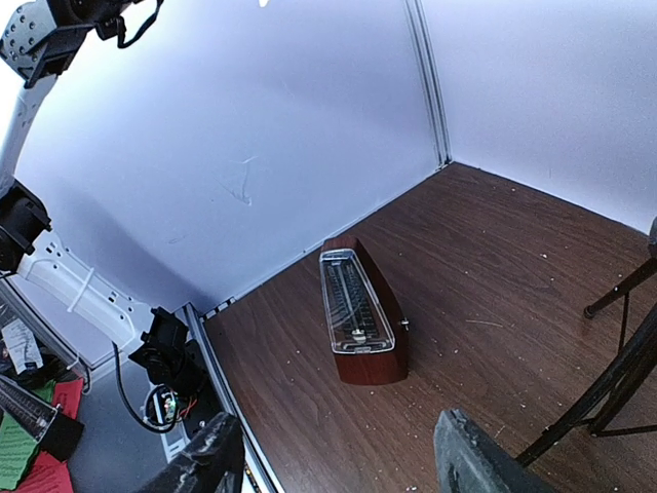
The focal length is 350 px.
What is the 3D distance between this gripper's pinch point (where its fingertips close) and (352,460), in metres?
0.337

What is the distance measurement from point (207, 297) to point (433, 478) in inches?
22.12

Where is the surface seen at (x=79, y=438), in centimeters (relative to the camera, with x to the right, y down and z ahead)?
(-46.9, 35.9, 45.5)

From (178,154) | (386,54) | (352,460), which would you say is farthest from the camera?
(386,54)

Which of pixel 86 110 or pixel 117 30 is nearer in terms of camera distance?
pixel 117 30

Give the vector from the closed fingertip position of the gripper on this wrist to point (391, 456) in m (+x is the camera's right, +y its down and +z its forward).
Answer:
(0.066, 0.193, 0.260)

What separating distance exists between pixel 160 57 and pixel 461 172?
0.686 meters

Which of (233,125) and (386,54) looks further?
(386,54)

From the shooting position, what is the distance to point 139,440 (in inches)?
17.35

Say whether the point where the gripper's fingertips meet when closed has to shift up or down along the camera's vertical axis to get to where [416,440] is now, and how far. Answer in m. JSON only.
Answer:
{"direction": "down", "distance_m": 0.176}

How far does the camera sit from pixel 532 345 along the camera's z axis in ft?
1.320

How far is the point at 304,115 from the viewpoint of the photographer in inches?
25.93

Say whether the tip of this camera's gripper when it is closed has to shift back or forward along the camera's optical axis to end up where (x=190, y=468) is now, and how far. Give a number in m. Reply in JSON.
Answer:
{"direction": "back", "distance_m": 0.031}

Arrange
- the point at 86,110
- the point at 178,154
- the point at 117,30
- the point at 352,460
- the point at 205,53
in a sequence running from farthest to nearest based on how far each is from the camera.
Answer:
the point at 178,154
the point at 205,53
the point at 86,110
the point at 352,460
the point at 117,30

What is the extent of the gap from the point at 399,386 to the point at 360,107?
562 mm

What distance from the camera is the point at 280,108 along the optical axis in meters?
0.629

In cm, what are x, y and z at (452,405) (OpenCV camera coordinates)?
(14.5, 19.7, 38.0)

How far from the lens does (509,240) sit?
1.859 feet

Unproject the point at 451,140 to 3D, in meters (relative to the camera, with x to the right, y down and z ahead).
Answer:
(0.303, -0.267, 0.836)

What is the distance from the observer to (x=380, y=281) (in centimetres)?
40.1

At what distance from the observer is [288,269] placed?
68.5 cm

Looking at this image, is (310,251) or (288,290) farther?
(310,251)

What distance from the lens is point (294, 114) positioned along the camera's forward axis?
2.125ft

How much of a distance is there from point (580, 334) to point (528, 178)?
40.8 centimetres

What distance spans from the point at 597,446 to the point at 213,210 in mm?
713

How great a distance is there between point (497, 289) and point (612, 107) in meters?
0.377

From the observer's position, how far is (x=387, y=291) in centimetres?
41.7
